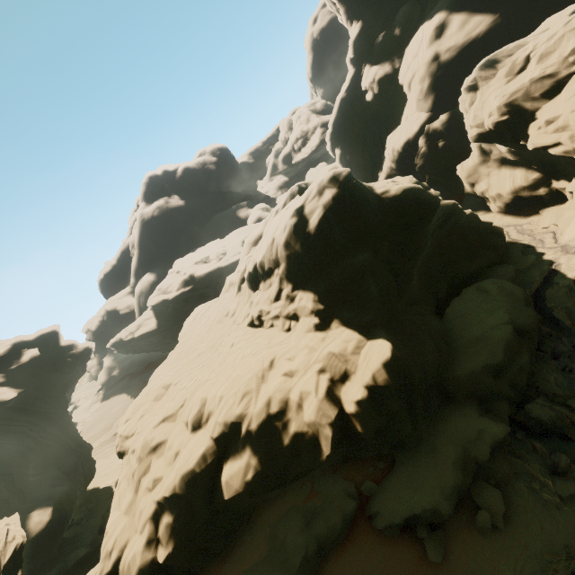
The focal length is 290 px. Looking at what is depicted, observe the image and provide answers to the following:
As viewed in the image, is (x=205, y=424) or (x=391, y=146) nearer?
(x=205, y=424)

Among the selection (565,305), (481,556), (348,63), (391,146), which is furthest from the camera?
(348,63)

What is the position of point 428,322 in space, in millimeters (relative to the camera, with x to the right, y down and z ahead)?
(6514, 1603, 13320)

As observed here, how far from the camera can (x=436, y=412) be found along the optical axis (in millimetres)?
11438

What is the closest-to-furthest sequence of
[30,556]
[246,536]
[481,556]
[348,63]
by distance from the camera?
[481,556]
[246,536]
[30,556]
[348,63]

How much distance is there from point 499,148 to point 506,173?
2317mm

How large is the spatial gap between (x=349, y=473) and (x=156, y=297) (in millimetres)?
45397

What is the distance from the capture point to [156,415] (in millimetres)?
15547

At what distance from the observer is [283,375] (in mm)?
11078

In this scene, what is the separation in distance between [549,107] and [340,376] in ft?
62.2

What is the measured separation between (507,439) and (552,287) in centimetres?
934

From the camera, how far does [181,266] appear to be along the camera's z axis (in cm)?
5353

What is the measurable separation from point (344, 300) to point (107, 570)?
1484 centimetres

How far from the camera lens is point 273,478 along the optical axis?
9.91m

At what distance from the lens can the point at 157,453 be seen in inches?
534

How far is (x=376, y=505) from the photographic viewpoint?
385 inches

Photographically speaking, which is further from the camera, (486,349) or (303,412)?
(486,349)

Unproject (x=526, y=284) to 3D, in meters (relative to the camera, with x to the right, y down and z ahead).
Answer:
(13.18, -0.17, 15.83)

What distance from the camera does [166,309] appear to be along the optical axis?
1945 inches

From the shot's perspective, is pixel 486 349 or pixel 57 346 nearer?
pixel 486 349

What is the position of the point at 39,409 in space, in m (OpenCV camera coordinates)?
(-26.42, 12.95, 30.58)

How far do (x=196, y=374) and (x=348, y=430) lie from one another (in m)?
10.3

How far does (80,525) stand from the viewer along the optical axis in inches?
1062
